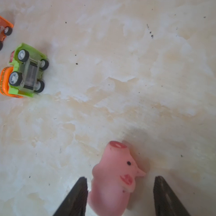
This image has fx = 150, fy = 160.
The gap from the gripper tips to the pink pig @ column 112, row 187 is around 0.4cm.
